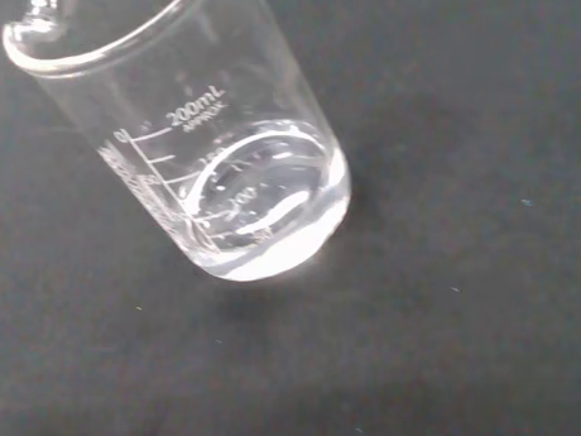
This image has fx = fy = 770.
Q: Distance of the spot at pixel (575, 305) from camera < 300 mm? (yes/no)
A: yes
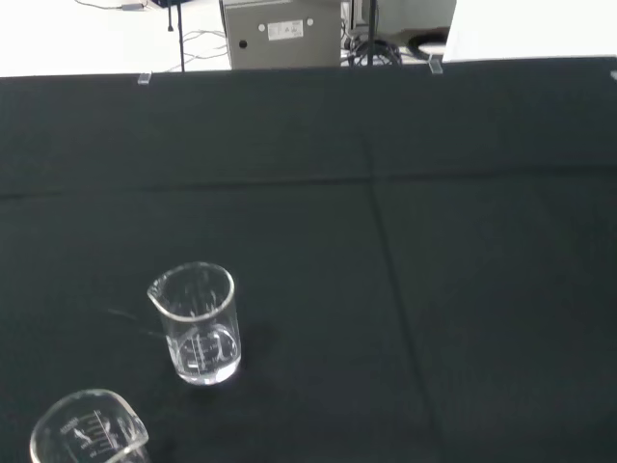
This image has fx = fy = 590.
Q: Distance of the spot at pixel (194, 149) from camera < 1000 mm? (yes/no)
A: yes
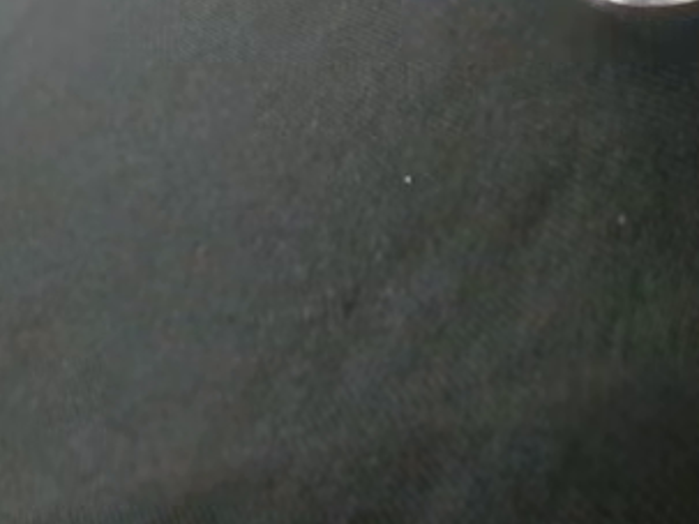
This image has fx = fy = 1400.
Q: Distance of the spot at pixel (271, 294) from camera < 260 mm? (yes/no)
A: yes
